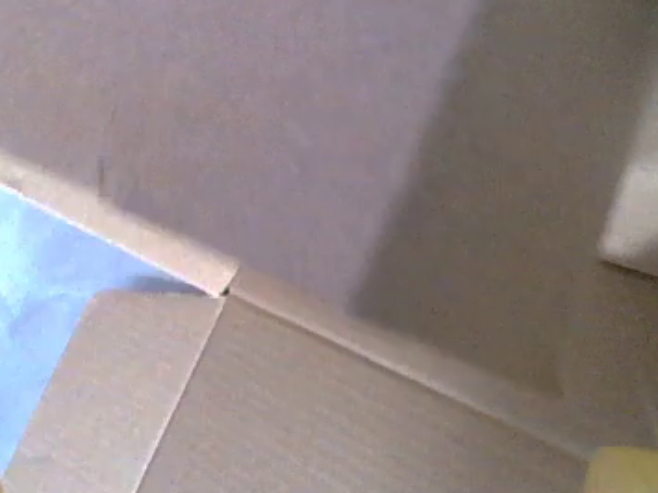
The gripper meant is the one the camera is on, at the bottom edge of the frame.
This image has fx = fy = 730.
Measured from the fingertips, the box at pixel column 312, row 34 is 6.1 centimeters away.
